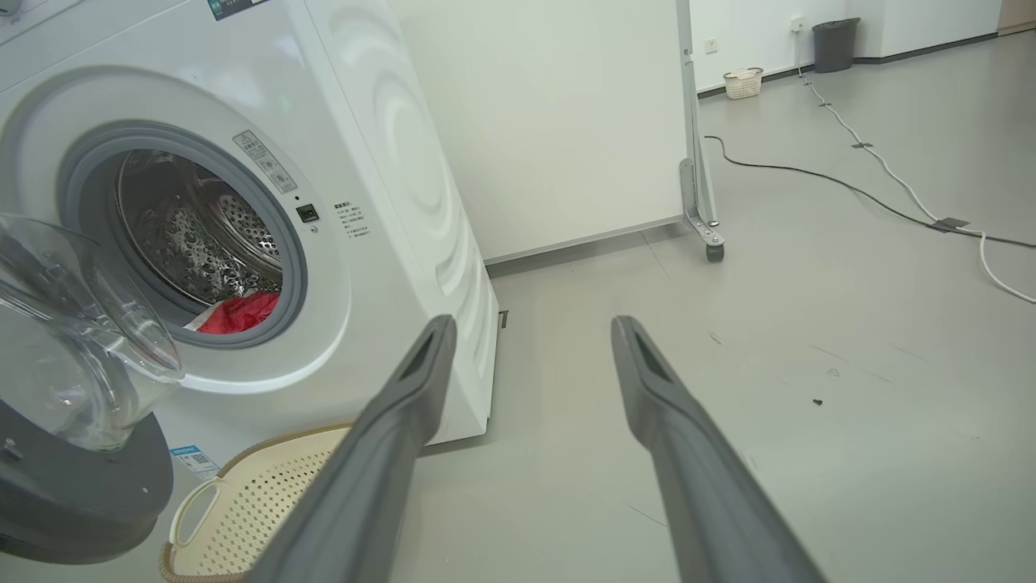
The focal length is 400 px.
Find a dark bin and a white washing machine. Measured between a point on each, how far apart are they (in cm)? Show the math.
Dark bin: at (832, 33), depth ~ 227.7 cm
White washing machine: at (221, 140), depth ~ 47.1 cm
Difference in the image plane ~ 268.2 cm
Depth difference = 227.7 - 47.1 = 180.6 cm
Total distance = sqrt(difference in the image plane**2 + depth difference**2) = sqrt(268.2**2 + 180.6**2) = 323.3 cm
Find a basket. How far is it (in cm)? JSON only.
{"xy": [742, 79], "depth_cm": 247.5}
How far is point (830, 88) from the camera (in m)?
2.13
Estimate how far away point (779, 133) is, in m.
1.75
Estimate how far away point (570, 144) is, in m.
1.02
